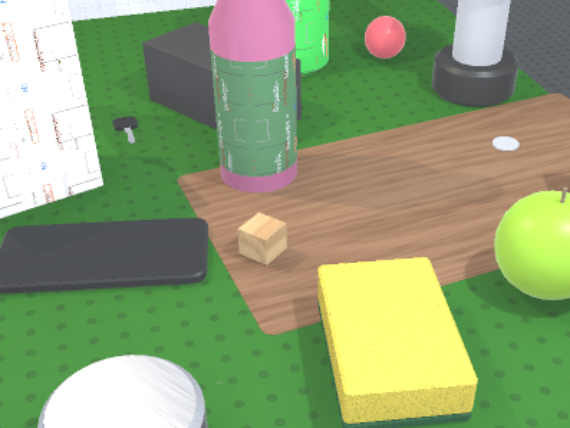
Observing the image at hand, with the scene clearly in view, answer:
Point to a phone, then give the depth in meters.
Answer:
(101, 256), 0.544 meters

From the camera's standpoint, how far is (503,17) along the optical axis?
2.326 feet

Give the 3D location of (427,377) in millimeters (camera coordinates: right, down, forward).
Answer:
(76, 87, 410)

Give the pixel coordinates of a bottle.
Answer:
[254, 72]

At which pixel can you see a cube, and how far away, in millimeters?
(262, 239), 532 millimeters

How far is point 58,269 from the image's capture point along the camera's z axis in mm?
533

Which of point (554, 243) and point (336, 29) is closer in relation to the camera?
point (554, 243)

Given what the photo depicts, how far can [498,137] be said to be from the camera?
0.685 m

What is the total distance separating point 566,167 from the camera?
645 millimetres

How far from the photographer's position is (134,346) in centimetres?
48.1

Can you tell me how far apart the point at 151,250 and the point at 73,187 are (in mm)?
115

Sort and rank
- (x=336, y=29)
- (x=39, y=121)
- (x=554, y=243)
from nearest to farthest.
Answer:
(x=554, y=243) < (x=39, y=121) < (x=336, y=29)

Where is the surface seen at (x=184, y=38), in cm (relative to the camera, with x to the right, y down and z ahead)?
(-9.4, -16.3, 73.7)

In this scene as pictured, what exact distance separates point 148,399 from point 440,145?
381mm

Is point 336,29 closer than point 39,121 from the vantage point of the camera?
No

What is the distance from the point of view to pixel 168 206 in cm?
61.1

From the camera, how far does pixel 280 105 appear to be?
588 mm

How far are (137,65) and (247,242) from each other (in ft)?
1.192

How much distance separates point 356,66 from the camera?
0.819 m

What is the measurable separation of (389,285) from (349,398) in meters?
0.093
